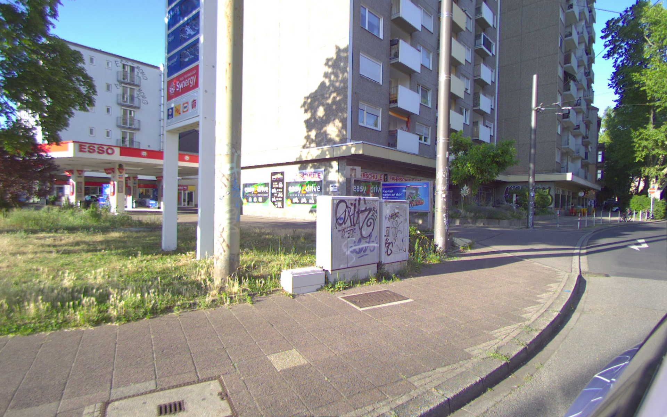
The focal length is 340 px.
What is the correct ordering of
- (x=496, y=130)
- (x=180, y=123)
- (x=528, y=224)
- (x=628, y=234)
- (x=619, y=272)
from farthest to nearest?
1. (x=496, y=130)
2. (x=528, y=224)
3. (x=628, y=234)
4. (x=619, y=272)
5. (x=180, y=123)

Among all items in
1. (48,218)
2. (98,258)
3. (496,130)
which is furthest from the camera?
(496,130)

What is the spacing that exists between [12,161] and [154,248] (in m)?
9.87

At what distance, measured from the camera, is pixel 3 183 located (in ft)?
43.0

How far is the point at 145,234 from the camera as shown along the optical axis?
10.3 meters

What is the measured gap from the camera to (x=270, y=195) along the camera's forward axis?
24.1 meters

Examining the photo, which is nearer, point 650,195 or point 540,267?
point 540,267

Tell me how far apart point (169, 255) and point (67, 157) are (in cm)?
2099

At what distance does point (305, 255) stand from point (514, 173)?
35209 mm

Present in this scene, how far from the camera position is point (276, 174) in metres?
23.6

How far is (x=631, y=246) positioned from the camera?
12.3 m

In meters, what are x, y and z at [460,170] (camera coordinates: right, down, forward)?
(8.57, -2.16, 22.47)

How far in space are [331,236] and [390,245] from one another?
4.81 ft

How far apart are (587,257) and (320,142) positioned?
14.2 m

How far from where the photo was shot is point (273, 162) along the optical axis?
23.1 m

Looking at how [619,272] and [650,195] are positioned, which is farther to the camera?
[650,195]

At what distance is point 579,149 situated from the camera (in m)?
42.6

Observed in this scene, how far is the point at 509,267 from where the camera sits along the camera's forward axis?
294 inches

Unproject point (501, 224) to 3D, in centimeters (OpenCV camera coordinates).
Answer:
(915, 101, 1835)

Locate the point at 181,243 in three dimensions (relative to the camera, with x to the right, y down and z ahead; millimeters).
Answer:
(-3513, 896, 8192)

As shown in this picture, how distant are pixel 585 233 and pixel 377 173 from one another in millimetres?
11068

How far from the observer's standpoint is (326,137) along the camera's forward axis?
798 inches
